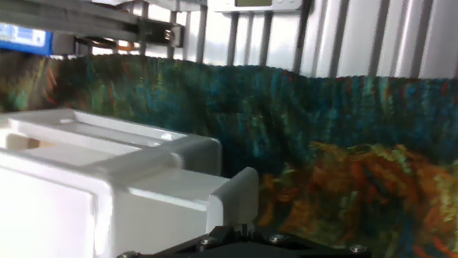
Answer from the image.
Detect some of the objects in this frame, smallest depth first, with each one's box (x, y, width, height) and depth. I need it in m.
- metal bar: [259, 11, 14, 55], 0.403 m
- metal bar: [227, 13, 12, 52], 0.413 m
- metal bar: [195, 6, 13, 57], 0.425 m
- metal bar: [167, 11, 10, 48], 0.432 m
- metal bar: [140, 1, 9, 55], 0.440 m

